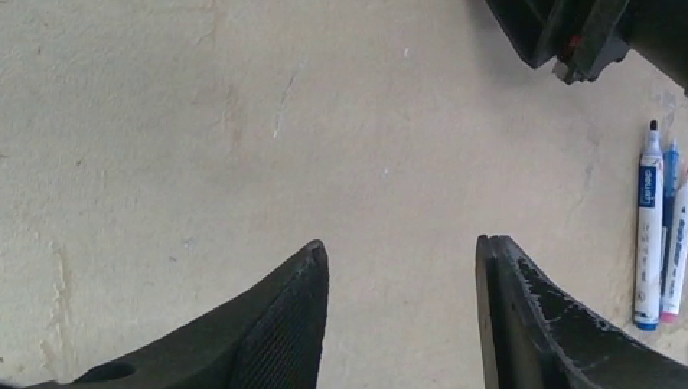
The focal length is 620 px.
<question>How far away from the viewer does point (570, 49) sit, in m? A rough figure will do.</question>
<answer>0.25 m</answer>
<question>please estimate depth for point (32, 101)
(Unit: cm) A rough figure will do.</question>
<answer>22 cm</answer>
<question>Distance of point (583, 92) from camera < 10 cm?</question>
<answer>no</answer>
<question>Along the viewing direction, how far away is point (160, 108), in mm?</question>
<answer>236 mm</answer>
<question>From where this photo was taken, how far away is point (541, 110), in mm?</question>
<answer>337 mm</answer>
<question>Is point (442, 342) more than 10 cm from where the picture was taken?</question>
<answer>yes</answer>
